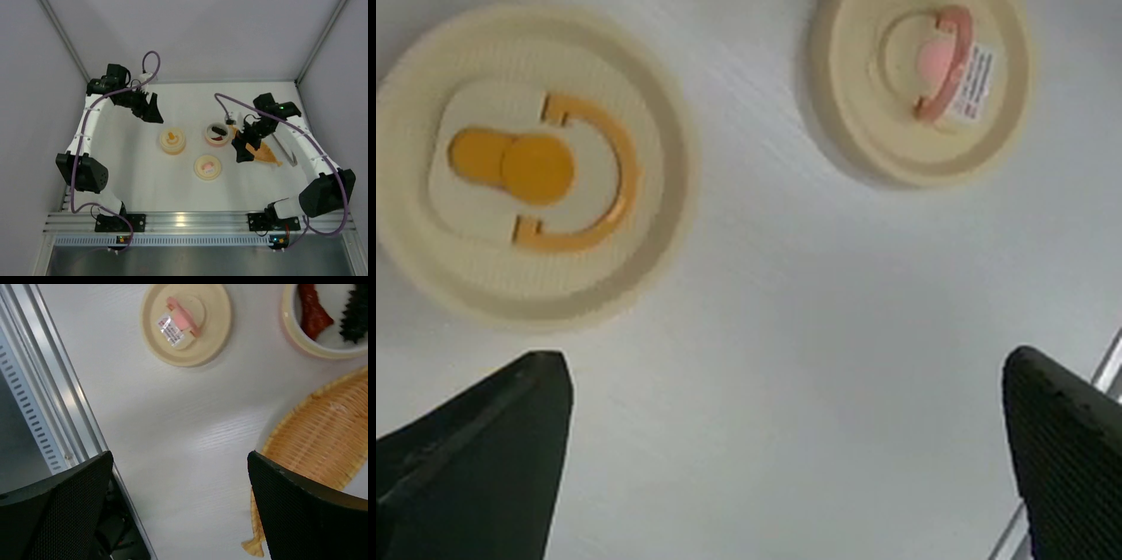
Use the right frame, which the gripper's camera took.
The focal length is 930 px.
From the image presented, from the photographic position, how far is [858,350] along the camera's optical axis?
17.67 inches

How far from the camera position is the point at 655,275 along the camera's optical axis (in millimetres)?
341

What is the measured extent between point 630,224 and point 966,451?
0.234 metres

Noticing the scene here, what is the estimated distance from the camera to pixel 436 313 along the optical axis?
0.375 metres

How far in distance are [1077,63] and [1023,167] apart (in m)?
0.066

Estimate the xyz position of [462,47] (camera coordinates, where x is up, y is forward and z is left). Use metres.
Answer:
(0.078, 0.311, 0.096)

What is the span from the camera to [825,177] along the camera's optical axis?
0.435 metres

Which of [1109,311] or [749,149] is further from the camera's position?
[1109,311]

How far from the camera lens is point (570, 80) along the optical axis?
326 mm

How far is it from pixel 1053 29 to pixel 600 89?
0.875ft

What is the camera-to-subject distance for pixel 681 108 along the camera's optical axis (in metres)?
0.338

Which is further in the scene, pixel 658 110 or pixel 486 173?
pixel 658 110

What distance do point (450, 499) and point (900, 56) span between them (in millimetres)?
367

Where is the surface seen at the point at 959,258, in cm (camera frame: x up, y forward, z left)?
(1.1, 46.7, -10.6)

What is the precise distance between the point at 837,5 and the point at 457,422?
343 mm

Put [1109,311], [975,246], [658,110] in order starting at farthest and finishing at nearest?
[1109,311] > [975,246] > [658,110]

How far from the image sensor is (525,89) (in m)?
0.318

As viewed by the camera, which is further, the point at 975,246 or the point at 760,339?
the point at 975,246

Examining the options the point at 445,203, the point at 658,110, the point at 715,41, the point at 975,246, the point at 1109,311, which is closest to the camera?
the point at 445,203

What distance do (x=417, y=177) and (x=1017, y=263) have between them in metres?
0.304

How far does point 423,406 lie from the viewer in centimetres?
37.6

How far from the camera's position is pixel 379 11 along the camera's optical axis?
0.358 metres

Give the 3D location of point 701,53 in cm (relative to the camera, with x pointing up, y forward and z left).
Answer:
(10.0, 40.7, 2.1)
